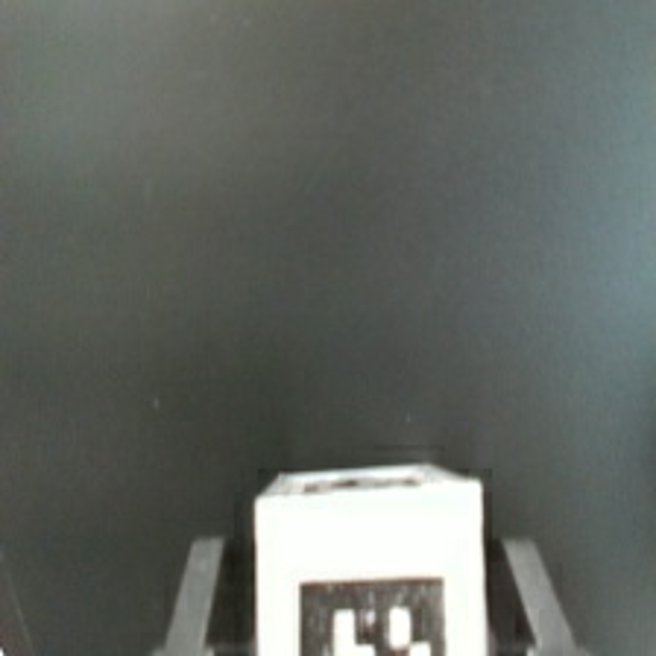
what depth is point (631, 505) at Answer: 88 millimetres.
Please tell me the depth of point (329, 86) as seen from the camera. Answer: 90 millimetres.
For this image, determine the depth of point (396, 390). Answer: 93 millimetres.
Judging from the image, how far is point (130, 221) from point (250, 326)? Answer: 29 millimetres.
